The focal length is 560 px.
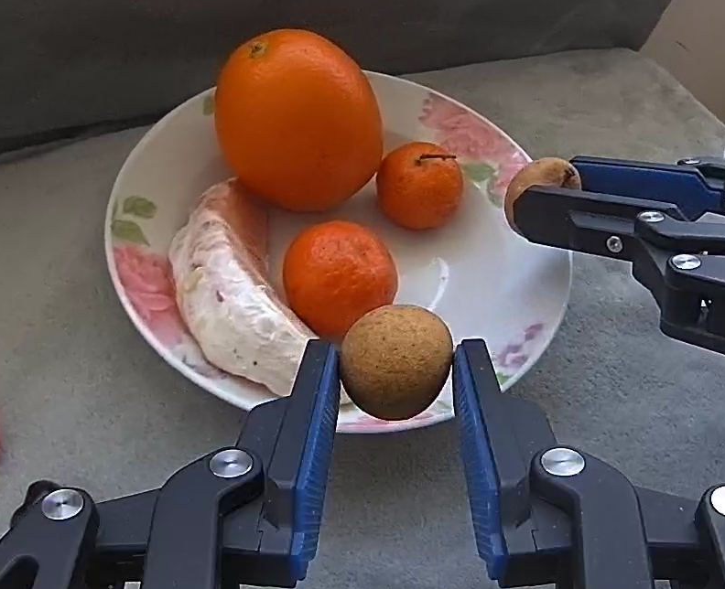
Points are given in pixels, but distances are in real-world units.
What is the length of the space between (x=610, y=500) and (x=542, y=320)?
0.127m

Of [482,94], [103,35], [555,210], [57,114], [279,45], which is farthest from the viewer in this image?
[482,94]

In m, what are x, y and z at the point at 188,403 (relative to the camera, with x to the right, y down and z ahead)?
(-0.060, 0.039, 0.188)

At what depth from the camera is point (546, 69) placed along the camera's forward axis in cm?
34.5

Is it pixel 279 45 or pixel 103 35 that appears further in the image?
pixel 103 35

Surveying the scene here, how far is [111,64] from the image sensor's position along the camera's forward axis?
0.222 m

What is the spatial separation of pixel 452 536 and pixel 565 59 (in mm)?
327

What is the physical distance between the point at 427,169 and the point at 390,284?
56 millimetres

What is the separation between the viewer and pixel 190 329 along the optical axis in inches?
6.71

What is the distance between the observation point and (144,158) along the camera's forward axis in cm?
21.0

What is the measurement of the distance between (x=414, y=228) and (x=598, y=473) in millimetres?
168

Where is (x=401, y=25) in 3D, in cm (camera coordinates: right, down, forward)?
(2.1, -14.9, 28.6)

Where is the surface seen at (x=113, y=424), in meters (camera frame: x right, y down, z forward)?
(-0.085, 0.047, 0.178)

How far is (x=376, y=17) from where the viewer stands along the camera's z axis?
0.274m

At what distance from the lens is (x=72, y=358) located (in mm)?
188

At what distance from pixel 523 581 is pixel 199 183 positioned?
0.197 meters

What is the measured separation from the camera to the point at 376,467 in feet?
0.606

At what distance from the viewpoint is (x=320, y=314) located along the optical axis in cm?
18.7

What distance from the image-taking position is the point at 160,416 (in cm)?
18.3

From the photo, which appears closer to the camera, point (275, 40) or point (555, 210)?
point (555, 210)

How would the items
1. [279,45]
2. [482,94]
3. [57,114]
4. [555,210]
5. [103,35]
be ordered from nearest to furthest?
[555,210] < [279,45] < [103,35] < [57,114] < [482,94]

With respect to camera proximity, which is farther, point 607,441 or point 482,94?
point 482,94

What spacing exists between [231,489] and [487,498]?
3.7cm
